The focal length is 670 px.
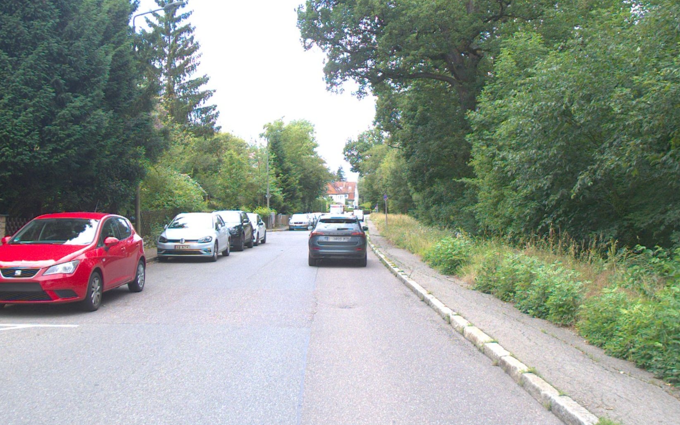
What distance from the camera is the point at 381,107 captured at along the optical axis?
173 ft

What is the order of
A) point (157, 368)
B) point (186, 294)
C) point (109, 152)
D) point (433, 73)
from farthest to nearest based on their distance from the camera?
1. point (433, 73)
2. point (109, 152)
3. point (186, 294)
4. point (157, 368)

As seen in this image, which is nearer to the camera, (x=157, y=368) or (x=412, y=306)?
(x=157, y=368)

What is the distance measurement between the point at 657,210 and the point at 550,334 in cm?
921

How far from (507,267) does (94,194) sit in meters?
12.5

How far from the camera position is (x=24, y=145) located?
13.1 meters

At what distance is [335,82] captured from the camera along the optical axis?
119 ft

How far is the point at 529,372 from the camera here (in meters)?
6.20

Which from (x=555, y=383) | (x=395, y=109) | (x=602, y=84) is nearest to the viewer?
(x=555, y=383)

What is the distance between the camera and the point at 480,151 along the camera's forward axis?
21.7 m

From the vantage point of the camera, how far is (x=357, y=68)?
34.7 metres

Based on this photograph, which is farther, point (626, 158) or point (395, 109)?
point (395, 109)

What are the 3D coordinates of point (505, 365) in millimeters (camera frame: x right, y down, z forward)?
(1693, 1488, 6834)

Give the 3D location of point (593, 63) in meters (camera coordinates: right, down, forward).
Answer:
(5.82, -3.25, 15.45)

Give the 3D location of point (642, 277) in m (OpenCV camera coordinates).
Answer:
(4.38, 0.89, 9.74)

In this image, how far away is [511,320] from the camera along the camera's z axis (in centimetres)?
903

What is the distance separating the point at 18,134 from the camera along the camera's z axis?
12.9 m

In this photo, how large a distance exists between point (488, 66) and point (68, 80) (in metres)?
24.7

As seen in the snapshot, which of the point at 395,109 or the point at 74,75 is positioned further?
the point at 395,109

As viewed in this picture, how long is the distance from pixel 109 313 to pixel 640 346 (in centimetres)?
714

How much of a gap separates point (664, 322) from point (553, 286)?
2.77 meters

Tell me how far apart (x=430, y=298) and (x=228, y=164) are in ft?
140

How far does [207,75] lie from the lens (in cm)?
4986
